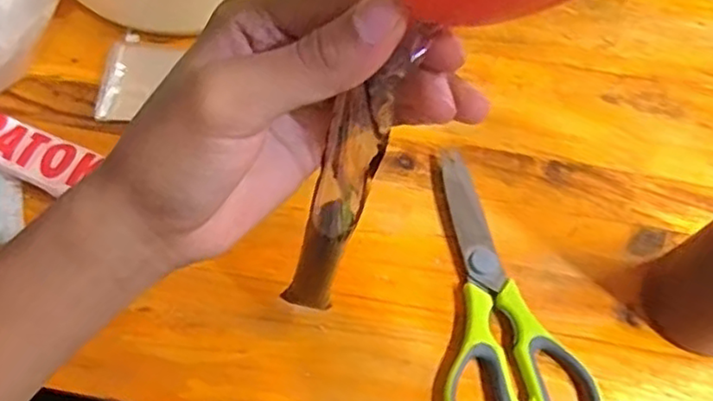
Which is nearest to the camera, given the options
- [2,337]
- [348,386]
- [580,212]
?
[2,337]

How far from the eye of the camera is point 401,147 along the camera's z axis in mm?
460

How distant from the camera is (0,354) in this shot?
24.4cm

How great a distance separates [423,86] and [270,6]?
5.8 cm

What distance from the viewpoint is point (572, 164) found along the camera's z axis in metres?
0.476

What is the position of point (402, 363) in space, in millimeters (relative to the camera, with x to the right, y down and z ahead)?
(26, 95, 384)

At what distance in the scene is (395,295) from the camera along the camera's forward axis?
1.340 ft

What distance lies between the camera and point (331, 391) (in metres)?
0.371

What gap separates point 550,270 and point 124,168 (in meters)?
0.299

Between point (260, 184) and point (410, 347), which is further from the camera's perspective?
point (410, 347)

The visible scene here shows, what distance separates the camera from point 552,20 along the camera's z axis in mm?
531

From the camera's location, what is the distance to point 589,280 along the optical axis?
43.2 centimetres

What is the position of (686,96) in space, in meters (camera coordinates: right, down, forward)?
(0.240, -0.075, 0.522)

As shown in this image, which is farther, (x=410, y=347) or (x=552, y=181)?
(x=552, y=181)

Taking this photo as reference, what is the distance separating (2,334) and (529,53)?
414 mm

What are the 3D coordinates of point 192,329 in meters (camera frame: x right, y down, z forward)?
(-0.096, 0.076, 0.375)

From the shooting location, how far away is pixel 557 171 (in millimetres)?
472

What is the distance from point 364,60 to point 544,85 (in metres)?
0.334

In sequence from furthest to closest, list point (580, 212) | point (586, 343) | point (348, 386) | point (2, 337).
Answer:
point (580, 212) > point (586, 343) > point (348, 386) > point (2, 337)

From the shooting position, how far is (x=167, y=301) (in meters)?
0.379

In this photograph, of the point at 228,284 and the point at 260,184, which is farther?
the point at 228,284

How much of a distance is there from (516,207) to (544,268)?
4.5 cm

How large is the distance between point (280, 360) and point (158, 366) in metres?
0.070
